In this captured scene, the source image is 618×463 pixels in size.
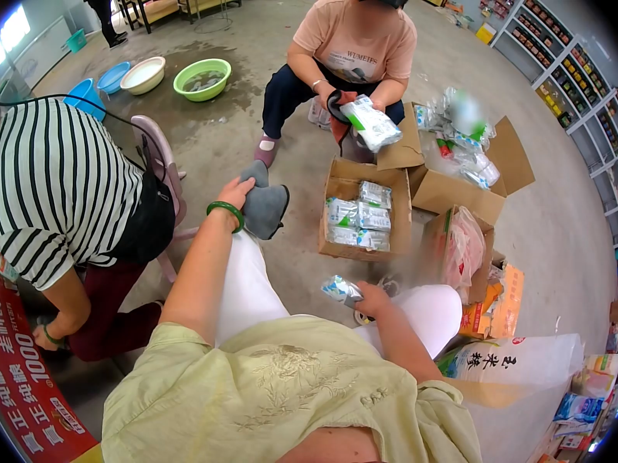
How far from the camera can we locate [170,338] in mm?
239

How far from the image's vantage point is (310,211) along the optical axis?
100.4 centimetres

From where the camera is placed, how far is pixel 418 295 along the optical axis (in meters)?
0.51

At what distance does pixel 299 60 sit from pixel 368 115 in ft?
1.07

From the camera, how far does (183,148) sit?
1.01 m

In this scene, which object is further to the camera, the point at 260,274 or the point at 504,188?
the point at 504,188

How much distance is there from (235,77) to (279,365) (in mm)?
1497

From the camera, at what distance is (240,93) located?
115.6cm

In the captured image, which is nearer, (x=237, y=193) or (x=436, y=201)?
(x=237, y=193)

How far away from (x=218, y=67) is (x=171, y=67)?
1.617 ft

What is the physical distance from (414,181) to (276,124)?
60.4cm

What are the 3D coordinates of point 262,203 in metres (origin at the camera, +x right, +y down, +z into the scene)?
(-0.097, -0.059, 0.487)

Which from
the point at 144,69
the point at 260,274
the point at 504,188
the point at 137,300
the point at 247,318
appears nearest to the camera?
the point at 247,318

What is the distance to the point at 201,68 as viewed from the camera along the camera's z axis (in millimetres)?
982

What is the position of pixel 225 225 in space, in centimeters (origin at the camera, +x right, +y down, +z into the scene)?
(-15.6, -1.1, 42.6)

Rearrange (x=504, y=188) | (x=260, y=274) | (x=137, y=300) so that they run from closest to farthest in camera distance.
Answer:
1. (x=260, y=274)
2. (x=137, y=300)
3. (x=504, y=188)

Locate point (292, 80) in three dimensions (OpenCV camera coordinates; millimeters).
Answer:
(-53, -514, 689)

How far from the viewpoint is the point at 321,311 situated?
876mm

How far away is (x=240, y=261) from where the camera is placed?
0.46 meters

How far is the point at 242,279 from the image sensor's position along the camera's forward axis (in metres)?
0.45

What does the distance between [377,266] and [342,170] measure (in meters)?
0.44

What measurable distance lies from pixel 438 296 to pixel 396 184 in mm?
594

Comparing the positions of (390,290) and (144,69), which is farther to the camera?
(144,69)
